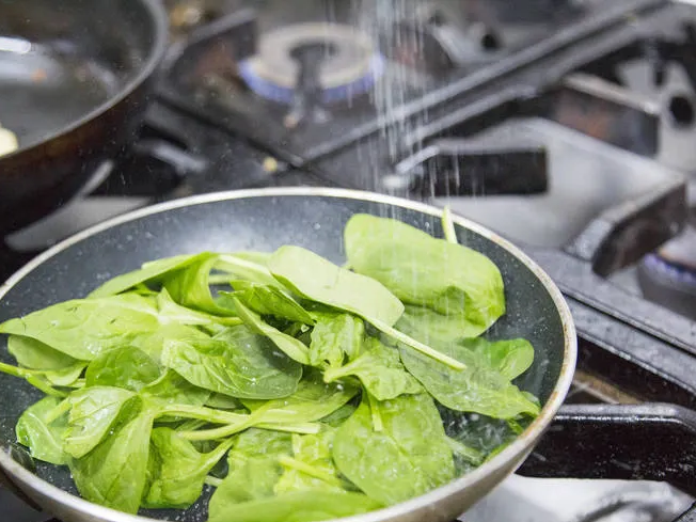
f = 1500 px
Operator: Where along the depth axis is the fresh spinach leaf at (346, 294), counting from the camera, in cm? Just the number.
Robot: 61.8
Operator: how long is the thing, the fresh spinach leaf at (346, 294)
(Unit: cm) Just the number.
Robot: 9.1
